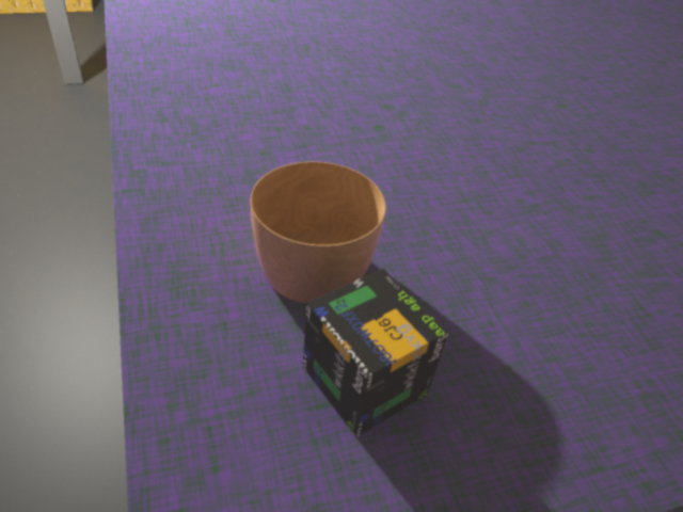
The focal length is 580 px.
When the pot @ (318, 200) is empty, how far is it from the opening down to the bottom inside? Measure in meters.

0.078

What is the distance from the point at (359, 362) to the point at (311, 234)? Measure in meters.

0.228

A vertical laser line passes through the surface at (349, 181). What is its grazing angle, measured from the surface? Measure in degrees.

2

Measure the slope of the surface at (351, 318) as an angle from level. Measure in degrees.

0

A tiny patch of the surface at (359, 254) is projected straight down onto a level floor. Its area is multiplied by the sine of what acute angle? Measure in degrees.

3

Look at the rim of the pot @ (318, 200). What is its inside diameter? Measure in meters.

0.116

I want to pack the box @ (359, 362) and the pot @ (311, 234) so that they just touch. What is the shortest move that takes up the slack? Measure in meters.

0.034

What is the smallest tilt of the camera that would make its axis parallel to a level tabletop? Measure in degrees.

43

